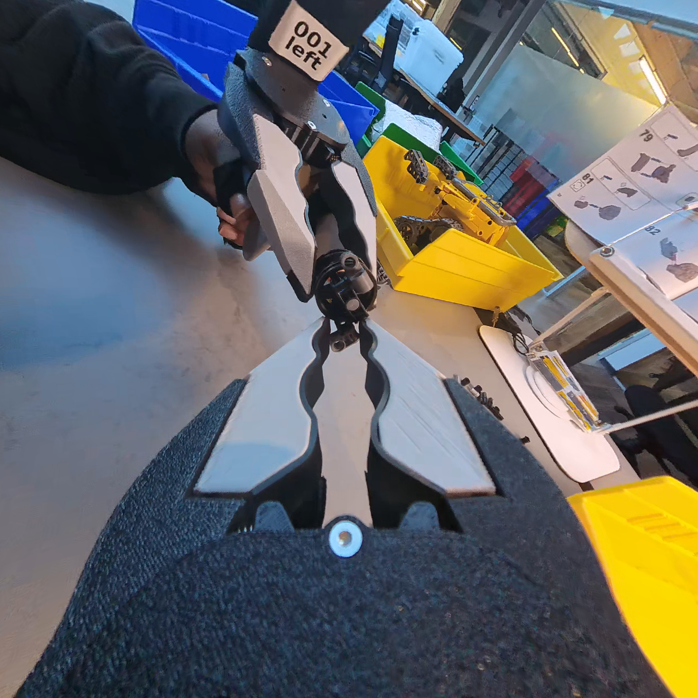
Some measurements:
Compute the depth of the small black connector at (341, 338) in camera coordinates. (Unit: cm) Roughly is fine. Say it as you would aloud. Fourteen centimetres
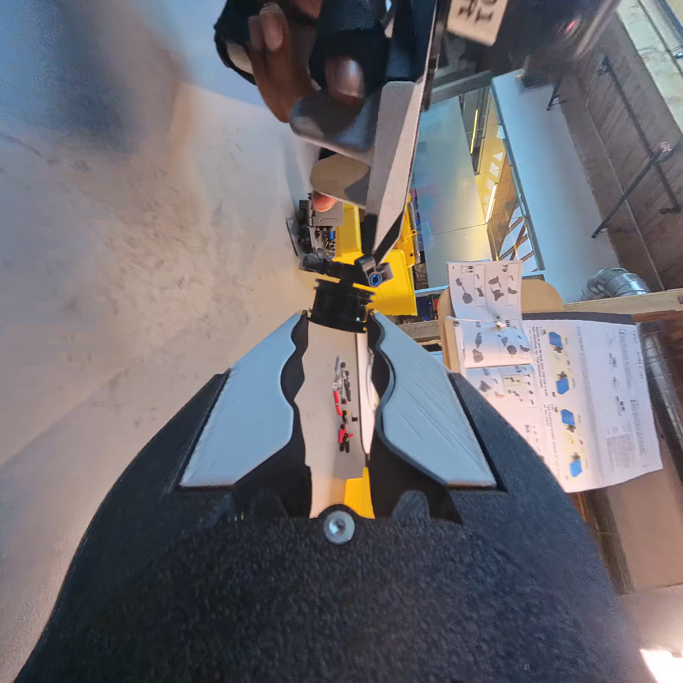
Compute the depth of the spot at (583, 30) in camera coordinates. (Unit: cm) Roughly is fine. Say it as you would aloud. Fourteen centimetres
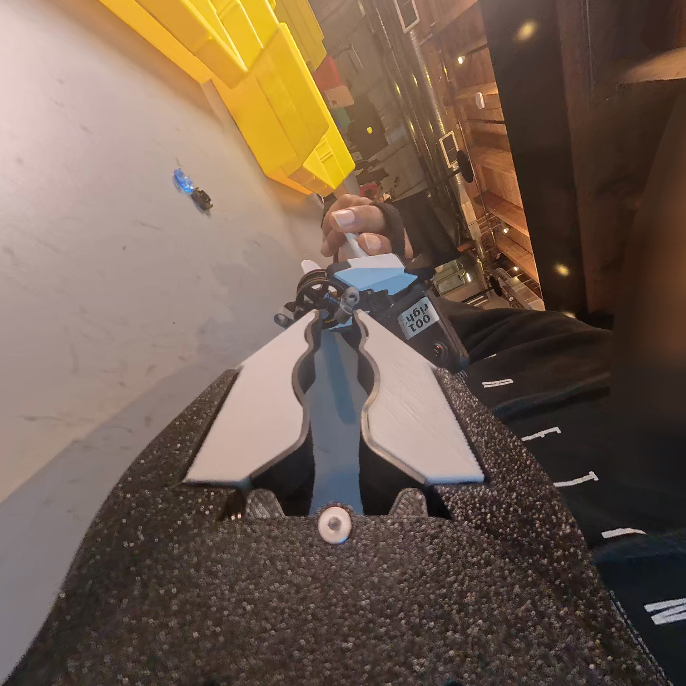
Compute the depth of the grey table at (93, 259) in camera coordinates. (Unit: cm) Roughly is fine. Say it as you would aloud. Thirteen centimetres
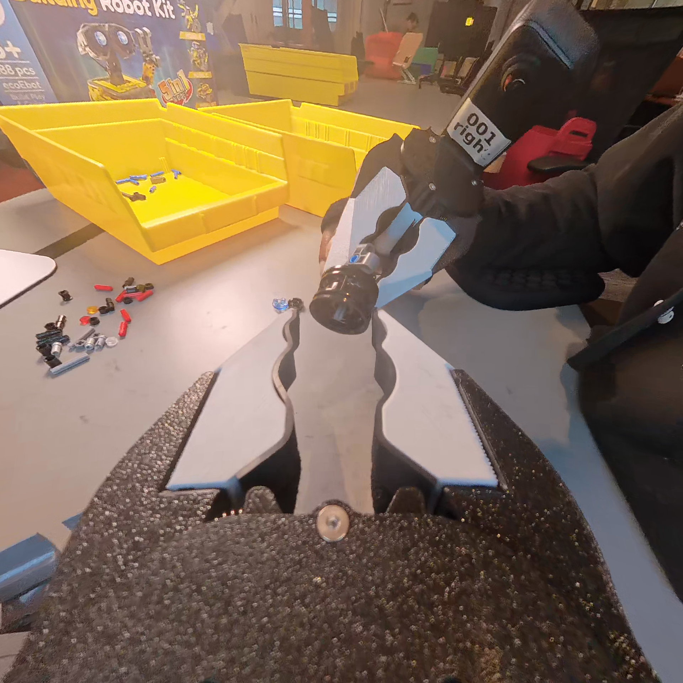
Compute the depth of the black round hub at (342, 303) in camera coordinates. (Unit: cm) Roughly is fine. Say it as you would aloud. Thirteen centimetres
